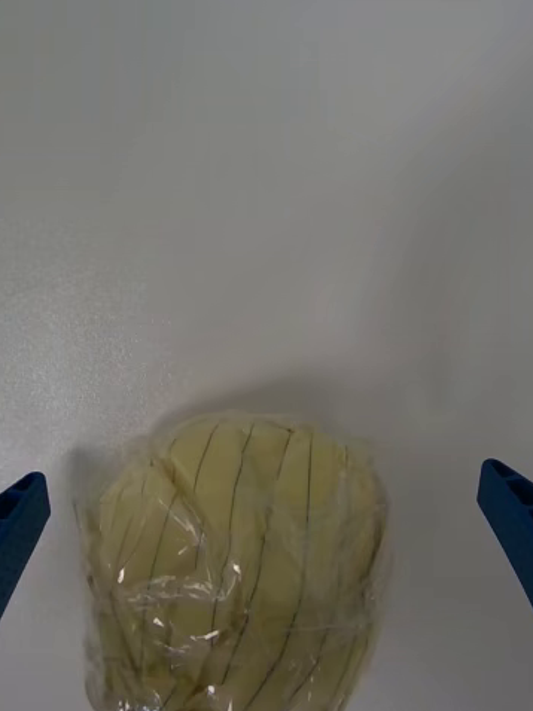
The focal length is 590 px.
Question: Looking at this photo, what's the depth of point 154,652?
Answer: 0.10 m

Question: Depth reading at point 304,652?
Answer: 0.10 m

Question: How far is point 154,652 from point 454,390?
Answer: 0.10 m

Question: how far away is point 454,390 from the camera in this shot
Answer: 0.16 m

Question: camera to point 137,52 distance pls
Answer: 0.15 m

Question: Give an estimate of the distance between point 304,652 and point 422,75.
Answer: 0.14 m

Question: Is the separation between point 447,330 and the camera under 0.3 m? Return a boolean.
Answer: true

